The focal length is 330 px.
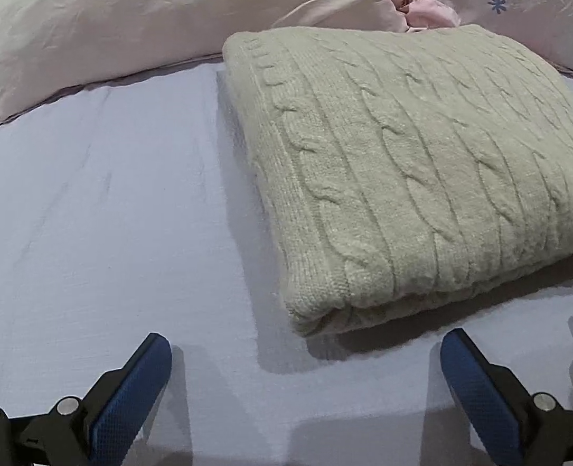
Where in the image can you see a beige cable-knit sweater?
[440, 174]

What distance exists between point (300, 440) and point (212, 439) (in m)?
0.028

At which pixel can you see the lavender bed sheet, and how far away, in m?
(71, 226), 0.147 m

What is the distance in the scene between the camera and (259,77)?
0.402 feet

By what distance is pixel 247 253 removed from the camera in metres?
0.131

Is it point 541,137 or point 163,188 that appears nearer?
point 541,137

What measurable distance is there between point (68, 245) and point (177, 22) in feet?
0.704

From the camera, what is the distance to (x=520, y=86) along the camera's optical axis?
0.135m

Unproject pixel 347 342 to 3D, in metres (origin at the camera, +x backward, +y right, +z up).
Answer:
(-0.106, 0.020, -0.037)

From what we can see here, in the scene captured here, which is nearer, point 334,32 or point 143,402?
point 143,402

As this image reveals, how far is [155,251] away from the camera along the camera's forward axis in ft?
0.439

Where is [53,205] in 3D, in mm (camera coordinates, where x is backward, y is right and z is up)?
(-159, -140, 18)

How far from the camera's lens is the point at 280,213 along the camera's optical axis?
0.303 feet

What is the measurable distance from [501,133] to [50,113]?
0.353m

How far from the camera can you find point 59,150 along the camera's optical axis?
193 mm

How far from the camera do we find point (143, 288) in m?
0.123

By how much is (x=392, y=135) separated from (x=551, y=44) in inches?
16.60

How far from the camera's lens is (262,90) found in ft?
0.379

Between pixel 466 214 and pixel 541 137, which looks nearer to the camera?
pixel 466 214
